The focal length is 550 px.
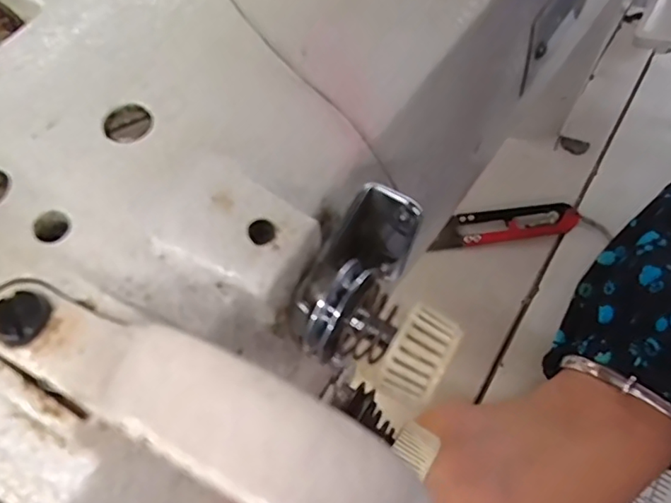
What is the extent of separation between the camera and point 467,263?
0.32 metres

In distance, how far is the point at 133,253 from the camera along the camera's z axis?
0.08 m

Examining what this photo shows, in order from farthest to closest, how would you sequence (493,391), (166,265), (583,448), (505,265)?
(505,265), (493,391), (583,448), (166,265)

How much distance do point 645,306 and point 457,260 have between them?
10.2 cm

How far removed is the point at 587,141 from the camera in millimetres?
362

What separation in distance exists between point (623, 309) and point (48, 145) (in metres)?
0.25

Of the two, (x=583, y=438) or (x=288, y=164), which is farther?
(x=583, y=438)

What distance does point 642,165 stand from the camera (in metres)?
0.35

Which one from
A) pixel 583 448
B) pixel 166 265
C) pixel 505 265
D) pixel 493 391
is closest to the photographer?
pixel 166 265

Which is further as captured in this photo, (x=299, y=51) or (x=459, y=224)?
(x=459, y=224)

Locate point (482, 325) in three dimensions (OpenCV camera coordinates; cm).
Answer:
(8.2, 4.1, 30.6)

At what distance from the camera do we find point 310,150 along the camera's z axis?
0.300ft

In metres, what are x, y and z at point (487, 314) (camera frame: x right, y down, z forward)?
(0.085, 0.036, 0.310)

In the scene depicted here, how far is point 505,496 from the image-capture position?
207mm

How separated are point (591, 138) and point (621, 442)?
0.699 feet

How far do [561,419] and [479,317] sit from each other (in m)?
0.08

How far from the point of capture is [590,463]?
0.22 metres

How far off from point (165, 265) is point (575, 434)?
0.669 feet

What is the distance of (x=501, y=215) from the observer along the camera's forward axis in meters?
0.34

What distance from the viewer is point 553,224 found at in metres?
0.33

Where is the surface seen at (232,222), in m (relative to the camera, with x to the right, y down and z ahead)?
(-0.015, -0.004, 0.082)

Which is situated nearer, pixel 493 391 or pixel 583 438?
pixel 583 438

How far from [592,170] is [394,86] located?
29.5 cm
